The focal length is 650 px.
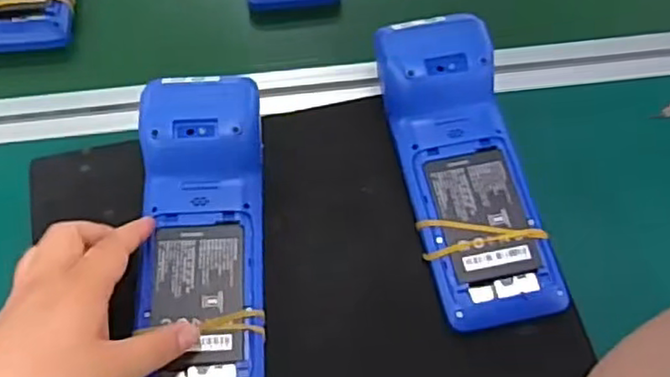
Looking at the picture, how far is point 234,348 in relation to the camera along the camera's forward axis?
1.300ft

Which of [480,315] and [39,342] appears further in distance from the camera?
[480,315]

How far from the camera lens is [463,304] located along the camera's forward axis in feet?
1.377

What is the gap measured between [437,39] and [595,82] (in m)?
0.126

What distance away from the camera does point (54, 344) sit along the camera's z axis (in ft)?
1.074

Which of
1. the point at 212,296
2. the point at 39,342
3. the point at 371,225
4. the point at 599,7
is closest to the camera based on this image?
the point at 39,342

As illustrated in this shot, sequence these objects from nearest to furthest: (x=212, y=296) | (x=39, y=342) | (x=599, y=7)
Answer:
(x=39, y=342) < (x=212, y=296) < (x=599, y=7)

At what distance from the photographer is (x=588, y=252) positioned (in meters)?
0.517

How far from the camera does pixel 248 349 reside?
1.304 feet

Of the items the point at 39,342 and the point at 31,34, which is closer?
the point at 39,342

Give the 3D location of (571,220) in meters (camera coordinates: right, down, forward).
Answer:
(0.188, 0.026, 0.524)

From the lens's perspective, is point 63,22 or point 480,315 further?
point 63,22

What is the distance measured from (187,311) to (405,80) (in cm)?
21.5

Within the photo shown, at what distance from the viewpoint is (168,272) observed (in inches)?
16.35

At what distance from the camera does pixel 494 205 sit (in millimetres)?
445

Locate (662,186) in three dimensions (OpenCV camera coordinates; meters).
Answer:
(0.228, -0.001, 0.461)

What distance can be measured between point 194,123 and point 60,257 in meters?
0.123

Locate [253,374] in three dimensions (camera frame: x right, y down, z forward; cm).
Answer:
(-5.0, 11.3, 39.3)

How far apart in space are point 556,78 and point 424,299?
0.215m

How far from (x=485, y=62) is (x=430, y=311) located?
17.8 centimetres

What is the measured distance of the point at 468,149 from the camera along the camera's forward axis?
46.4 centimetres

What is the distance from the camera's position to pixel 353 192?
1.534ft

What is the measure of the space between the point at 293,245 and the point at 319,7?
0.232 m
